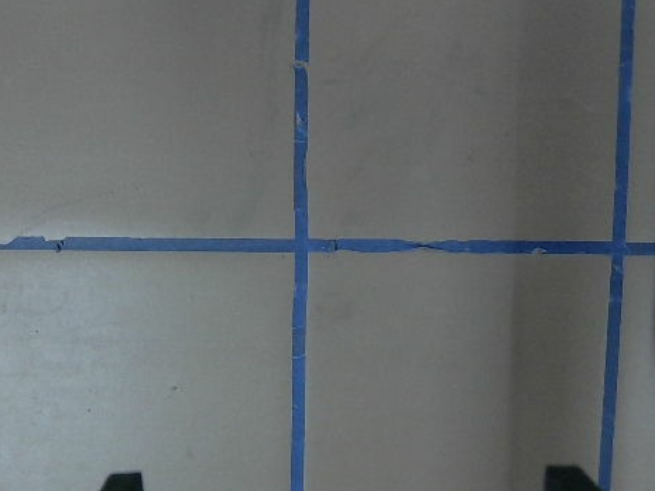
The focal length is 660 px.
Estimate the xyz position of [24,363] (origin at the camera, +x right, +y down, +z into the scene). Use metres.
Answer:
(-0.228, 0.089, 0.483)

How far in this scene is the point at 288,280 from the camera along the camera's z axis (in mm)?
490

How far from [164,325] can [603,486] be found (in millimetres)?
359

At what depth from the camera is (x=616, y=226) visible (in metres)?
0.502

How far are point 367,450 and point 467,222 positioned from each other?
189mm

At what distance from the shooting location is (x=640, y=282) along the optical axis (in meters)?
0.506

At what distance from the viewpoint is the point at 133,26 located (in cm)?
46.9

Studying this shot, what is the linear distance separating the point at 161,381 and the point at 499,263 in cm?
26.9

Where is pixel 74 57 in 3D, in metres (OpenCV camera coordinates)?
(-0.184, -0.137, 0.468)

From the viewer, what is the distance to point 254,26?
0.475 metres

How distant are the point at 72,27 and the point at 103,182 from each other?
0.374 feet

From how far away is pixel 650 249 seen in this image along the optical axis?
1.656 ft

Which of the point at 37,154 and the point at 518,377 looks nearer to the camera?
the point at 37,154

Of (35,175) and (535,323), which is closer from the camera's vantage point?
(35,175)

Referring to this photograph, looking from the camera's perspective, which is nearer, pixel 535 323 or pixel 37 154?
pixel 37 154

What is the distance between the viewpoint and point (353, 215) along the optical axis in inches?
19.27

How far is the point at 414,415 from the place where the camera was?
0.504m

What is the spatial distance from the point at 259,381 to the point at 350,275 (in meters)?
0.106

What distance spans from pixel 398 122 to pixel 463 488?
284 millimetres

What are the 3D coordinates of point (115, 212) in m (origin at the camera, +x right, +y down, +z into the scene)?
(-0.157, -0.025, 0.479)

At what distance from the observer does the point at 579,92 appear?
49.3 centimetres
